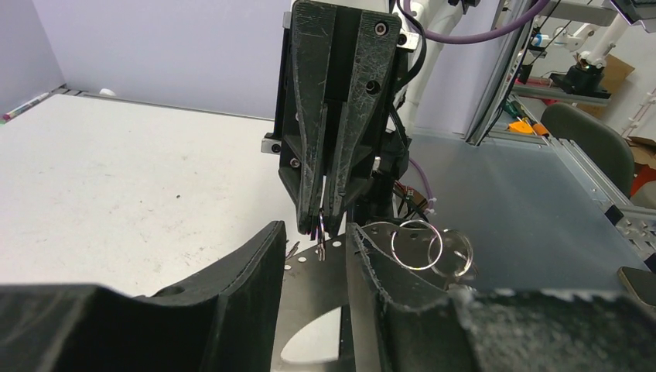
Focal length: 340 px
depth to the spot at column 489, row 111: 29.8in.
depth to the spot at column 487, row 282: 19.4in.
depth to the spot at column 59, row 142: 25.2in.
depth to the spot at column 453, row 138: 32.3in.
depth to the spot at column 337, row 160: 6.4in.
